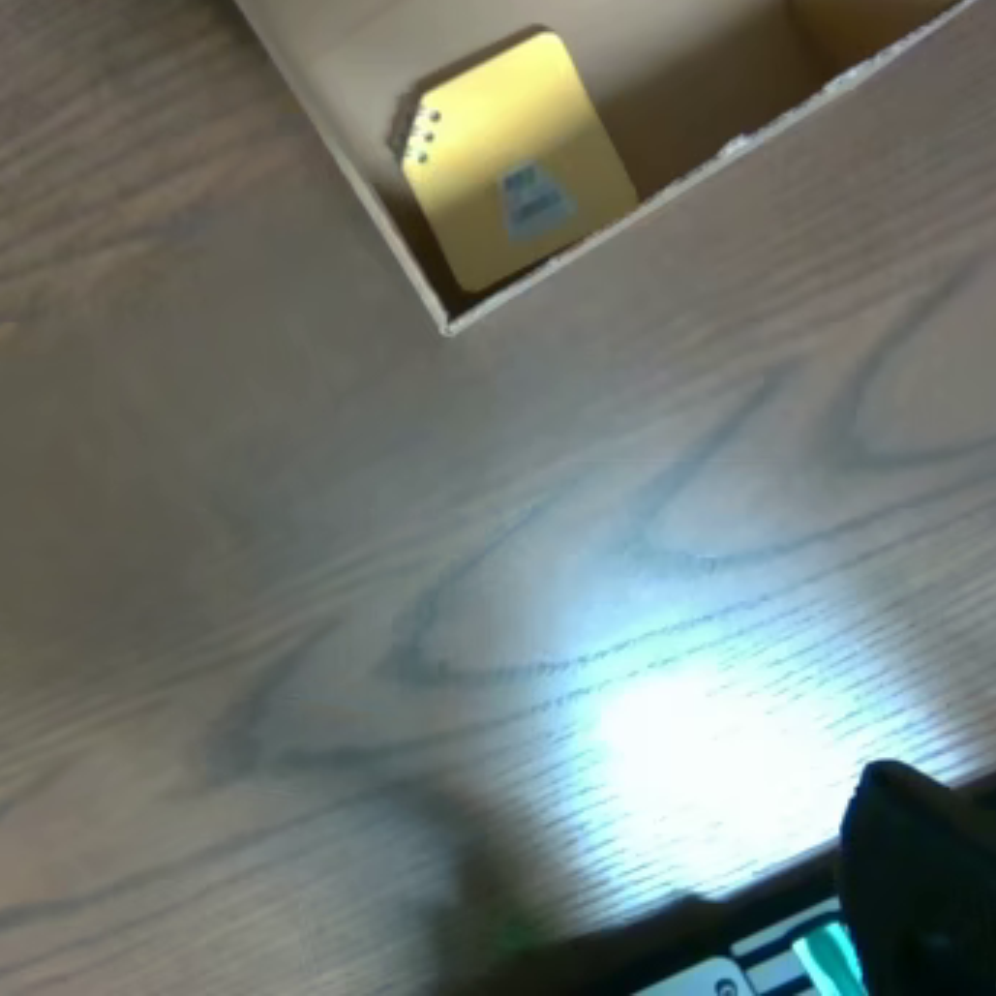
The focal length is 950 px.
gripper advance needed to reach the box at pixel (724,39) ... 34.9 centimeters.
required lateral move for the box at pixel (724,39) ... Right.
Image up/down needed from the tool axis for the yellow spiral notebook at pixel (518,178) ... Up.
sideways alignment to the yellow spiral notebook at pixel (518,178) ... 4.8 centimeters to the right.
wrist frame vert delta from the gripper's centerline to the box at pixel (724,39) ... 6.4 centimeters up.
